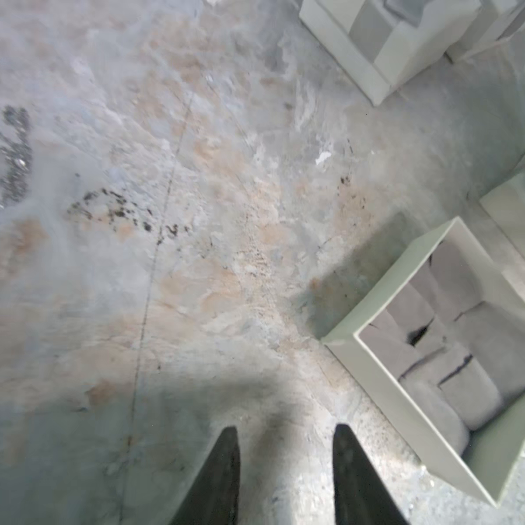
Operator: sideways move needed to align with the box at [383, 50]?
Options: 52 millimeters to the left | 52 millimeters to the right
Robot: 52 millimeters to the right
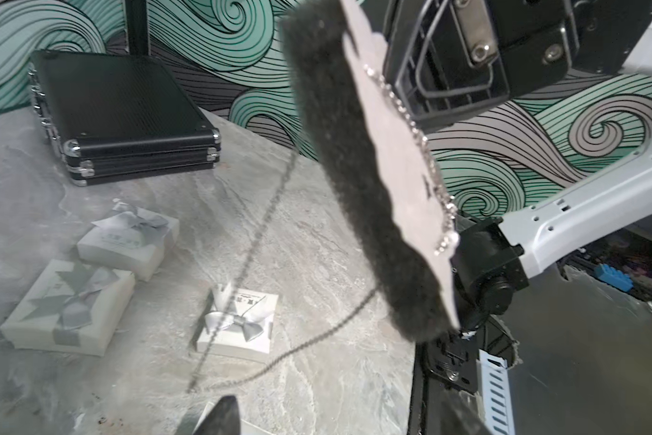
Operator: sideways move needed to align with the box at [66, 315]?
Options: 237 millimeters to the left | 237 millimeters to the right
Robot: 237 millimeters to the left
